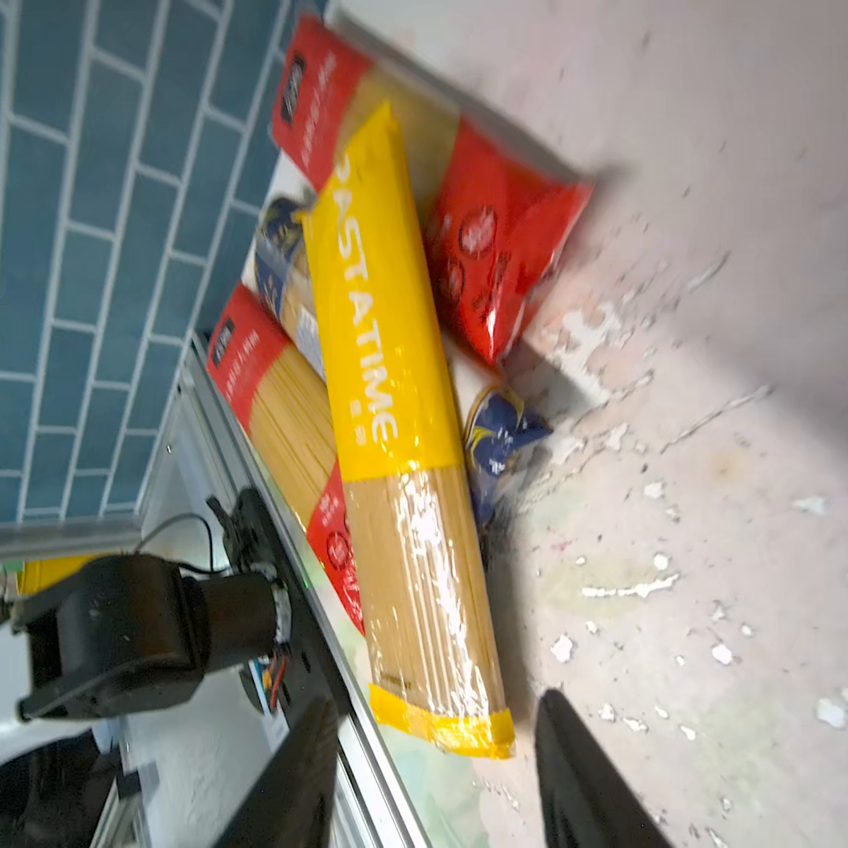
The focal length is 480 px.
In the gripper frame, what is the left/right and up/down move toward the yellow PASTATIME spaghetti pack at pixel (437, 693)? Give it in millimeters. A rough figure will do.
right by 6 millimeters / down by 112 millimeters

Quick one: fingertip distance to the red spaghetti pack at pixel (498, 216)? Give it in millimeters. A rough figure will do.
around 186 millimeters

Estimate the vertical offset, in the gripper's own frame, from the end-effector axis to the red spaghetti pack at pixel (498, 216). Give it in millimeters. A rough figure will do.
up by 76 millimeters

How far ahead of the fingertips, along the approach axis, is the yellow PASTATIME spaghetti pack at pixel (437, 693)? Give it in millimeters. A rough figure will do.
around 90 millimeters

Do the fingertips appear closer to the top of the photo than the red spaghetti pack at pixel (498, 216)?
no

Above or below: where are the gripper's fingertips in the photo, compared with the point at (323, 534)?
below

